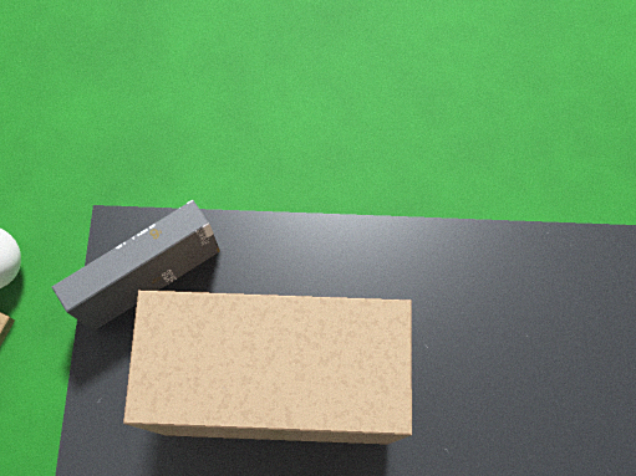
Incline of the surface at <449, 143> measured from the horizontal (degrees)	0
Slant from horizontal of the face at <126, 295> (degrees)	90
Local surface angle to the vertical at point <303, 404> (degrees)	90
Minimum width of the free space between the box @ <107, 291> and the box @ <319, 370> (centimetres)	3
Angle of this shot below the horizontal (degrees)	69
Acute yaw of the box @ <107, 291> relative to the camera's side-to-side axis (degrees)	35
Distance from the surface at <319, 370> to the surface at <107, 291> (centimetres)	15
